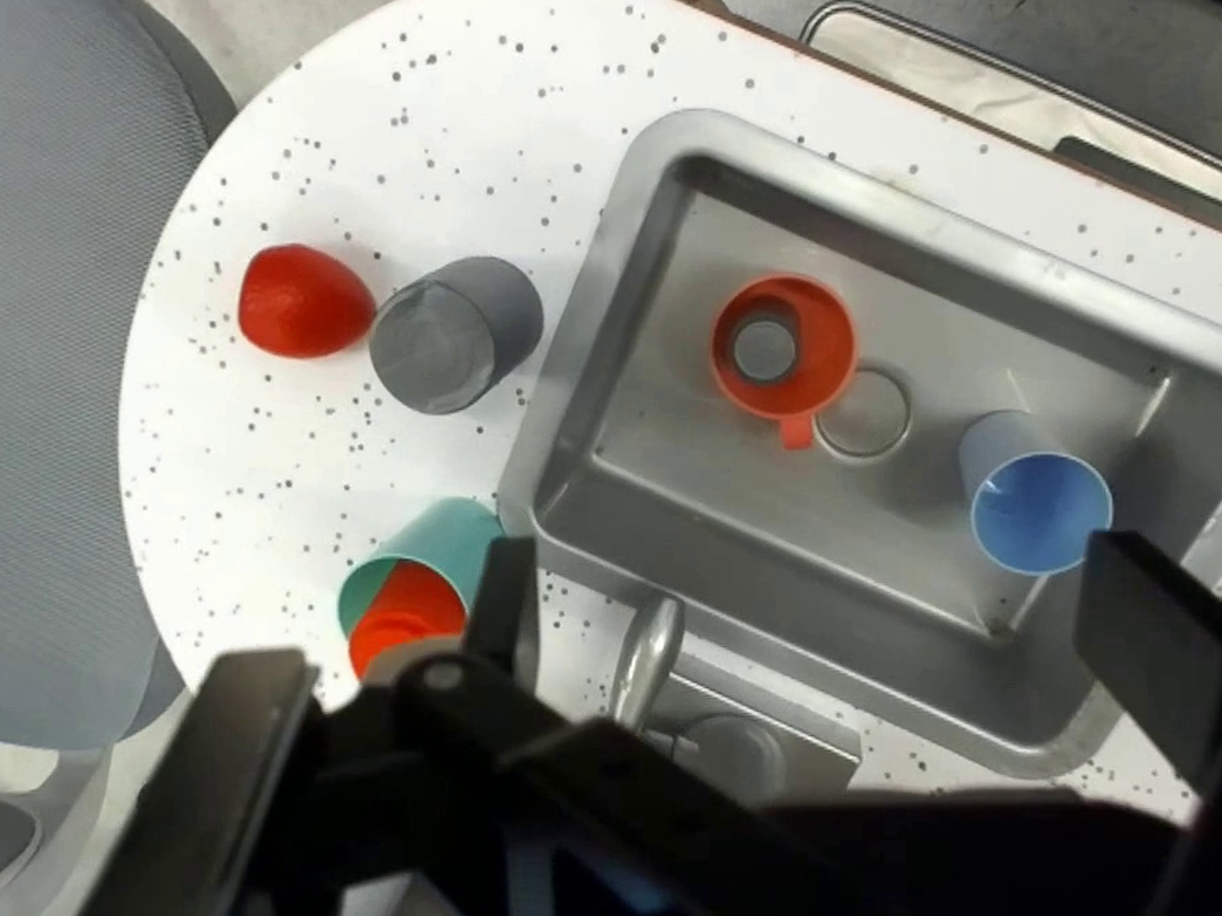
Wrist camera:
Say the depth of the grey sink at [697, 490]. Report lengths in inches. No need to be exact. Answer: 17
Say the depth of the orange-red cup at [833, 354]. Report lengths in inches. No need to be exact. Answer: 15
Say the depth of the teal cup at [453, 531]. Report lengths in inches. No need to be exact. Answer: 15
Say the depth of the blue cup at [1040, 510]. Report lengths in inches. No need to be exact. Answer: 14
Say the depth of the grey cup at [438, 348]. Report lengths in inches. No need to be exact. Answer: 13
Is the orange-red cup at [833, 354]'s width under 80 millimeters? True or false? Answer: true
